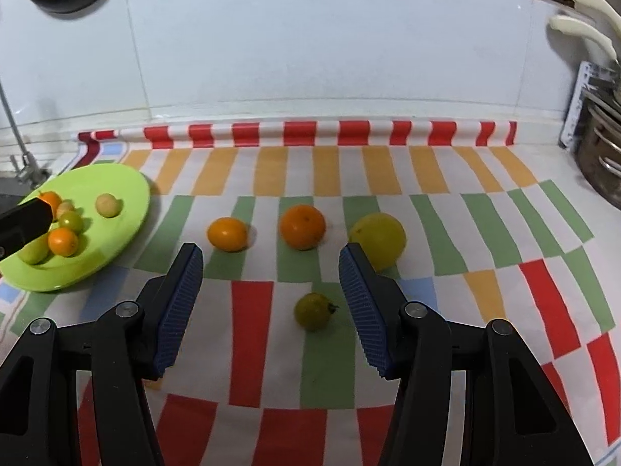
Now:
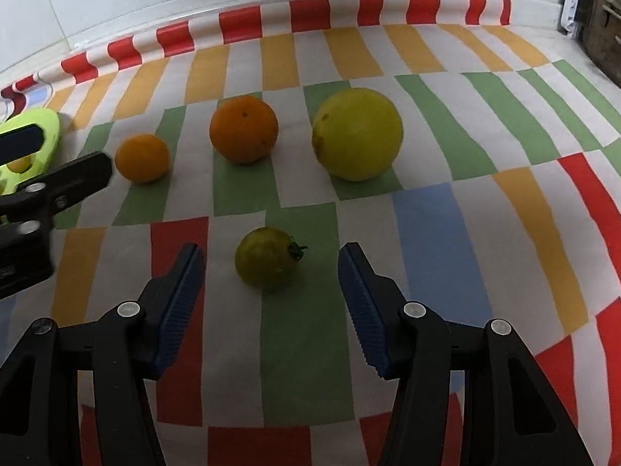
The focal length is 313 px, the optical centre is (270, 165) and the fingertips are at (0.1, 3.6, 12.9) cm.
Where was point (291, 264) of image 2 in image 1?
[328, 315]
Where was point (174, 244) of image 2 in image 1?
[248, 298]
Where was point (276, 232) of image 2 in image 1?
[320, 295]
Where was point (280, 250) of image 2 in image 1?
[322, 306]
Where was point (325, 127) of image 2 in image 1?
[358, 237]
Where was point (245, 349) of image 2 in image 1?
[293, 363]
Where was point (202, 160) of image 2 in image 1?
[268, 241]
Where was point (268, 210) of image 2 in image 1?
[314, 282]
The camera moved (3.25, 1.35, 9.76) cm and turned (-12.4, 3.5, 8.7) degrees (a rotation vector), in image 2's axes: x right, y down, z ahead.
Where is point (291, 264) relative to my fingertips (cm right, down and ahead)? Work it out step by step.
In image 1: (328, 315)
Lens distortion: too large to triangulate
Depth ≈ 12.7 cm
Right of the camera ≈ 0.9 cm
Down from the camera ≈ 4.2 cm
Offset = (right, down, depth) − fingertips = (0.9, 4.2, 12.7) − (0.1, 3.6, 12.9) = (0.8, 0.6, -0.2) cm
Between the fingers? yes
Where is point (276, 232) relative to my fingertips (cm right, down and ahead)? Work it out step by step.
In image 1: (320, 295)
Lens distortion: too large to triangulate
Depth ≈ 13.5 cm
Right of the camera = (x − centre x) × depth ÷ focal length = (276 − 270) × 13.5 ÷ 313 = 0.3 cm
Down from the camera = (y − centre y) × depth ÷ focal length = (232 − 165) × 13.5 ÷ 313 = 2.9 cm
Offset = (right, down, depth) − fingertips = (0.3, 2.9, 13.5) − (0.1, 3.6, 12.9) = (0.2, -0.7, 0.6) cm
Between the fingers? maybe
